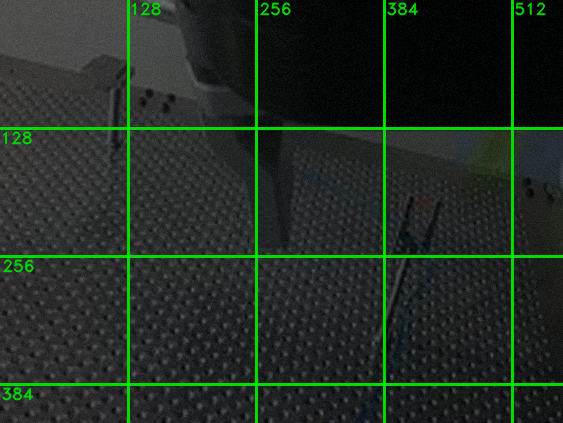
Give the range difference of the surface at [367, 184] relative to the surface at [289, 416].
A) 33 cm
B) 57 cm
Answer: A) 33 cm
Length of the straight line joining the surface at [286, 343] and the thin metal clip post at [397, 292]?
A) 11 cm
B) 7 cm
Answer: A) 11 cm
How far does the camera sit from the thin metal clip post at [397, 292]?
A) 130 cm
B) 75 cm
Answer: B) 75 cm
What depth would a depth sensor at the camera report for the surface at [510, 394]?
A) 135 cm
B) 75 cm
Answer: B) 75 cm
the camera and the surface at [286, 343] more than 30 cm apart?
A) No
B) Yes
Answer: B) Yes
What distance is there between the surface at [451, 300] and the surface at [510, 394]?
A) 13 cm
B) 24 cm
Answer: A) 13 cm
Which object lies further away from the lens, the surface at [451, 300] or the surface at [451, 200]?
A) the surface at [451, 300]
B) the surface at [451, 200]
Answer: B) the surface at [451, 200]
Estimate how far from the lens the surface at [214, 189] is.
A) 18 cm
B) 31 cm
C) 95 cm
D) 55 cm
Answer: C) 95 cm
